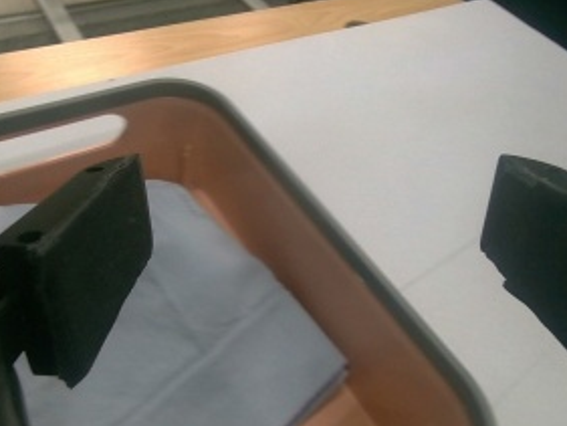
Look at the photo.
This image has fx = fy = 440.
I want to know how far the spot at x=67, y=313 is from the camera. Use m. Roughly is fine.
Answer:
0.07 m
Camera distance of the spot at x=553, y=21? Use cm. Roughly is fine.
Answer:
76 cm
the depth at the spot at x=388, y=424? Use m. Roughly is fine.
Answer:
0.24 m
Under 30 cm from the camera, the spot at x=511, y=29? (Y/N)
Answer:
N
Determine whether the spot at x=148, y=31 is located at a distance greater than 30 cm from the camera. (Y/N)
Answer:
Y
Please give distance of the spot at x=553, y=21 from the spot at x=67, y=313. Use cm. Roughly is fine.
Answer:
93 cm
